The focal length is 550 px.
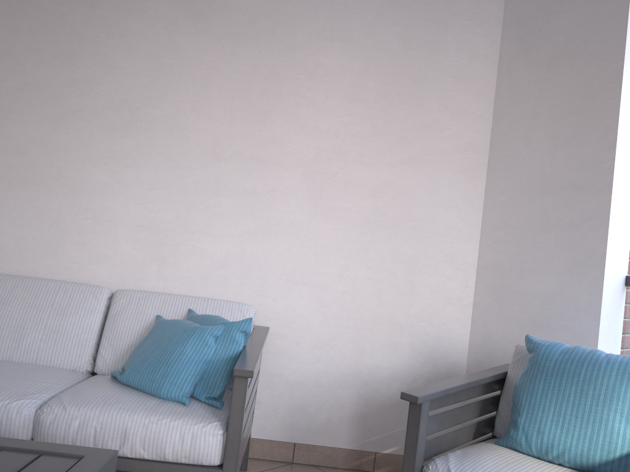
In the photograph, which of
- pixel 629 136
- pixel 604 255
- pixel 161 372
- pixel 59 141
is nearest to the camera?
pixel 161 372

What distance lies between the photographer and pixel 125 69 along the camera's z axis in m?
2.74

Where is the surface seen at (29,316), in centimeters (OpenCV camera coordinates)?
(-126, 35, 241)

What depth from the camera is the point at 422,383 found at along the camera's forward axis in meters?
2.70

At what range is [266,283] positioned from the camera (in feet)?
8.89

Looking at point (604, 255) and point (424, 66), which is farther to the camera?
point (424, 66)

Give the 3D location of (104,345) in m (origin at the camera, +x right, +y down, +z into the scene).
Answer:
(-0.92, 0.48, 2.39)

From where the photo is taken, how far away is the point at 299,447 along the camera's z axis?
2.68 metres

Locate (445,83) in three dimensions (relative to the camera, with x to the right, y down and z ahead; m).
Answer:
(0.67, -0.78, 2.78)

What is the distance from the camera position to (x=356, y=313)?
2.71 meters

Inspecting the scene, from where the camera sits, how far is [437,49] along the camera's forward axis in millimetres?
2788

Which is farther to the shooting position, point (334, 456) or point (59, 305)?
point (334, 456)

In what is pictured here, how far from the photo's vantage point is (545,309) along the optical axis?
248cm

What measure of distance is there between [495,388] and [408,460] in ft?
2.08

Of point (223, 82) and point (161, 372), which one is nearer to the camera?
point (161, 372)

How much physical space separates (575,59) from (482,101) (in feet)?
1.50

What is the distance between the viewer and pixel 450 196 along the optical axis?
2.75 meters

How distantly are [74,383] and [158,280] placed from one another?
63cm

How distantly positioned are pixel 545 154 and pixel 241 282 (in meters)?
1.58

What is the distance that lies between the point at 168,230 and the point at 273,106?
0.81m

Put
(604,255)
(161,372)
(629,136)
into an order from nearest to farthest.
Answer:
(161,372)
(604,255)
(629,136)

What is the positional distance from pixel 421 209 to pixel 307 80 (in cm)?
87

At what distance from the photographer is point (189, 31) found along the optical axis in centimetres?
276
